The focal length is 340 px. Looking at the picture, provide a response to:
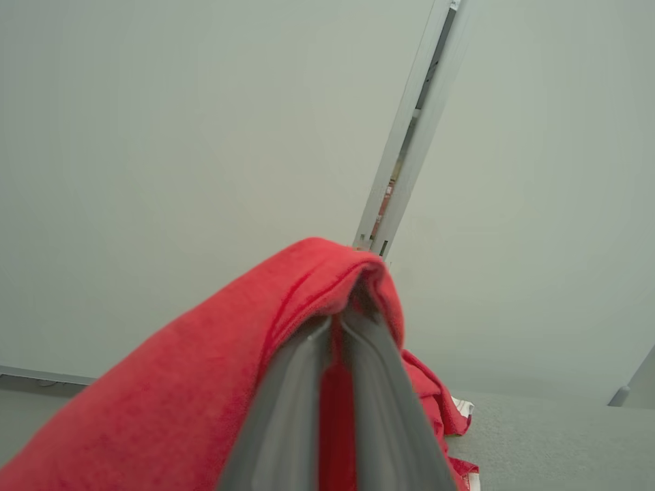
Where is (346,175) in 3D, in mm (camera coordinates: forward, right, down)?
(634, 36, -132)

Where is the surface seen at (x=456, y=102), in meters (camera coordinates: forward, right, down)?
(0.626, 0.243, -0.268)

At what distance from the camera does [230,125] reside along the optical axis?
56.5cm

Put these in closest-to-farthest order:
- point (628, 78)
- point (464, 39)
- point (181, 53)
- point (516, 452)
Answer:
point (516, 452) → point (181, 53) → point (464, 39) → point (628, 78)

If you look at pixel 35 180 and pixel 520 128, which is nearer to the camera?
pixel 35 180

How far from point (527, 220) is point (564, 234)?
0.115 m

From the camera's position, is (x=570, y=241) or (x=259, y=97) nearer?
(x=259, y=97)

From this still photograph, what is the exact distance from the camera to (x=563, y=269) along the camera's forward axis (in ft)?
2.627

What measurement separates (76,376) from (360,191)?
0.686 metres

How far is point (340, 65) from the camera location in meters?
0.567

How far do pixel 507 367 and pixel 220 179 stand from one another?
0.841m

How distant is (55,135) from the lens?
518 mm

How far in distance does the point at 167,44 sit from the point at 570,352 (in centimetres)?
115.9

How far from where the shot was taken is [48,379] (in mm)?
665

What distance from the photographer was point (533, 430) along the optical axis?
0.461m

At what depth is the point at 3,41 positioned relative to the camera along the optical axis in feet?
1.507

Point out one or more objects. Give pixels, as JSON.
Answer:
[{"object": "red garment", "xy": [195, 395]}]

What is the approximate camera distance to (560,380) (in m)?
0.932
